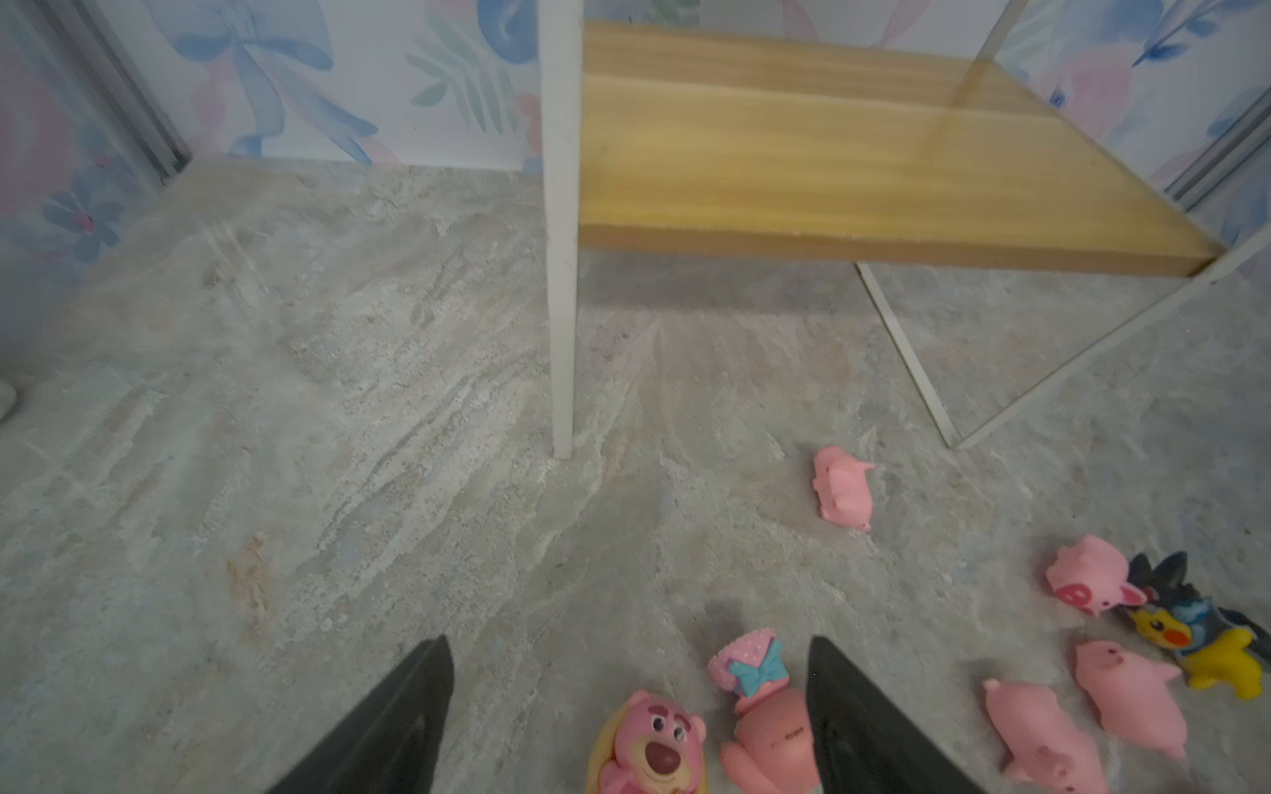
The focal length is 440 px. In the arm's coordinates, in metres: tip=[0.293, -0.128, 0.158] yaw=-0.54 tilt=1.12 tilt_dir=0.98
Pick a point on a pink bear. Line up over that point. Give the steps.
Pink bear: pixel (649, 749)
Where the gripper would land: (596, 714)
Offset right in the picture ≈ 0.021 m
Offset up in the picture ≈ -0.013 m
Picture right, in the arm's axes = (cos(yaw), sin(yaw)) = (cos(-0.54), sin(-0.54)) = (0.858, -0.514)
Picture up, in the arm's axes = (-sin(yaw), cos(yaw)) = (0.514, 0.858)
Move = offset right · picture right + offset up · picture up = 0.021 · (0.858, -0.514) + (-0.013) · (0.514, 0.858) = (0.011, -0.022) m
Goal = tip + move = (0.293, -0.128) + (0.011, -0.022) = (0.304, -0.150) m
Distance to move = √(0.011² + (-0.022)²) = 0.025 m
Lined up to begin with (within 0.02 m)? 0.025 ≥ 0.02, so no
